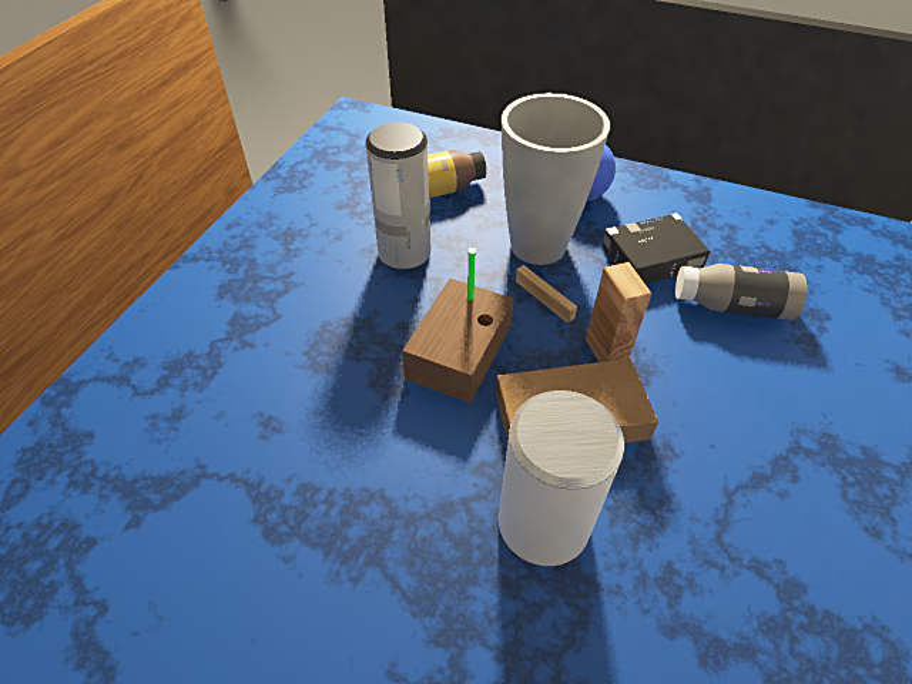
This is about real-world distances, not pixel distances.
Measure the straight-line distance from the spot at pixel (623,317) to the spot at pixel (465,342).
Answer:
5.0 in
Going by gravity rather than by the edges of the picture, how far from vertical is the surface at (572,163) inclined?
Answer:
3 deg
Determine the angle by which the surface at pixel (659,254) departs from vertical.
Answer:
89 deg
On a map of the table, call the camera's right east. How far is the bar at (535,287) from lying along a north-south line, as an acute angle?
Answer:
40 deg
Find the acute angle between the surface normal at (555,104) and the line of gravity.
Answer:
87 deg
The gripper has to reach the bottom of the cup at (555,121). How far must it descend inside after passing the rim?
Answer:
5.5 in
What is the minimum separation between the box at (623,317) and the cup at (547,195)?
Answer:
3.4 in
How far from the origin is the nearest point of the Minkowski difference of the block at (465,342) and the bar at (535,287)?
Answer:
1.7 in
